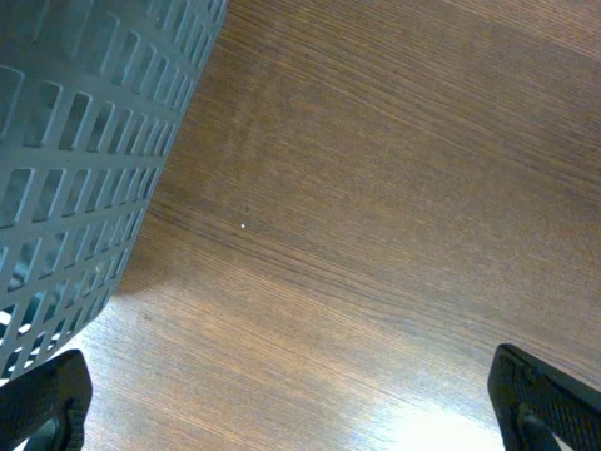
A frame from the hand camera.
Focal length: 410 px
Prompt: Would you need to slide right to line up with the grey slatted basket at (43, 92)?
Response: no

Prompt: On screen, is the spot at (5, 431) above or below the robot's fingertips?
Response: below

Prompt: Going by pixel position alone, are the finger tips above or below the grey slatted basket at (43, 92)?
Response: below

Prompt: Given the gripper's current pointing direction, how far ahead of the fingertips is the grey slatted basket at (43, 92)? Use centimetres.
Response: 8.8 centimetres

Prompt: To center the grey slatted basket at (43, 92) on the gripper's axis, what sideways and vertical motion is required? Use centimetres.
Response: 9.4 centimetres left / 5.1 centimetres up

